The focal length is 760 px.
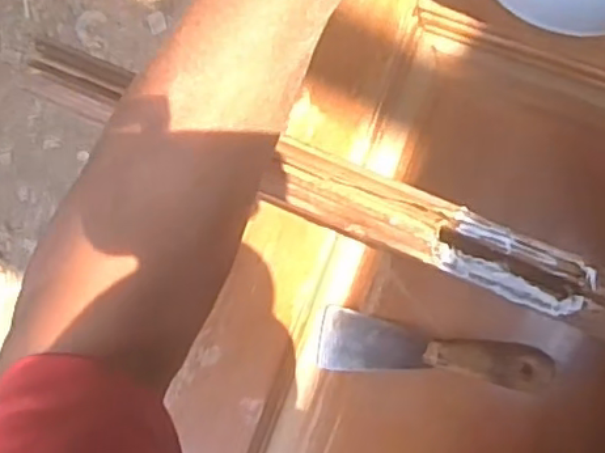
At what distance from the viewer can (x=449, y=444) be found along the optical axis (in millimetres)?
532

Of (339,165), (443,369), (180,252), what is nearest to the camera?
(180,252)

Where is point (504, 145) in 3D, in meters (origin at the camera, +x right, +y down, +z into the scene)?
(0.148, -0.059, 0.553)

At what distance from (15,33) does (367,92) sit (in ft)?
3.632

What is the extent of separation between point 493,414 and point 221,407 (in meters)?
0.201

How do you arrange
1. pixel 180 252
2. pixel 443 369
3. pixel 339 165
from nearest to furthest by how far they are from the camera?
pixel 180 252 < pixel 339 165 < pixel 443 369

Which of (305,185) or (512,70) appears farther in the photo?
(512,70)

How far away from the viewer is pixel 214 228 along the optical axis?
1.101 feet

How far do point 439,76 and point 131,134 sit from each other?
0.309m

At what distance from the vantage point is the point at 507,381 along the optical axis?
0.518 meters

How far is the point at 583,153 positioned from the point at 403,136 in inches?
5.10

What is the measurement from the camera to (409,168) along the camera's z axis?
56.0cm

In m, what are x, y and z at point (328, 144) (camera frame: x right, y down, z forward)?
(0.019, -0.060, 0.553)

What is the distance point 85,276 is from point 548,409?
1.142 feet

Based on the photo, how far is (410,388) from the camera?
21.22 inches

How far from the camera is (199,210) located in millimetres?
322

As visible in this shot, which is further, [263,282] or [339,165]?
[263,282]

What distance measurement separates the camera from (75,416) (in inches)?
11.08

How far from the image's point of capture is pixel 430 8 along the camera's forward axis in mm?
552

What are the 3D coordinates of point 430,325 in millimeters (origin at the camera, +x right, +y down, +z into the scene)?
(94, 73, 549)

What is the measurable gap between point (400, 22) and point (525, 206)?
162 millimetres

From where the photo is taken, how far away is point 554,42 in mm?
549
